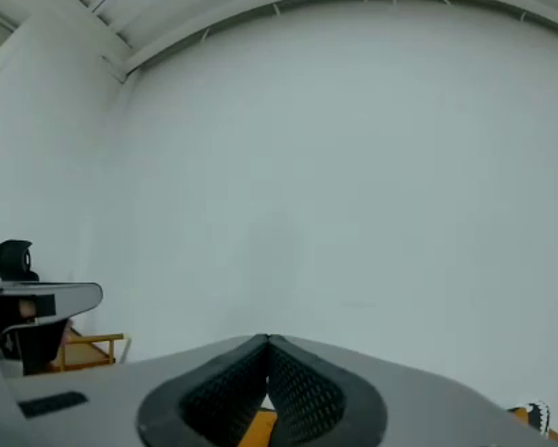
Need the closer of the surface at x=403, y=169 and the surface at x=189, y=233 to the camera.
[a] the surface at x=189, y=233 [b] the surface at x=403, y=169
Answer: b
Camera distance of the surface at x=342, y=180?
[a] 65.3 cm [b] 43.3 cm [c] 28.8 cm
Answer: a
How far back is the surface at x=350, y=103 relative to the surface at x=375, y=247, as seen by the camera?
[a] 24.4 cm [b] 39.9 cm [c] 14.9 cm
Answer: c
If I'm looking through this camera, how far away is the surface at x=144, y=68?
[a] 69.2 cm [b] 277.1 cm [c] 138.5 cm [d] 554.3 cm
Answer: c
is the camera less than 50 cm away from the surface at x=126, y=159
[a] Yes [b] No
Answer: b
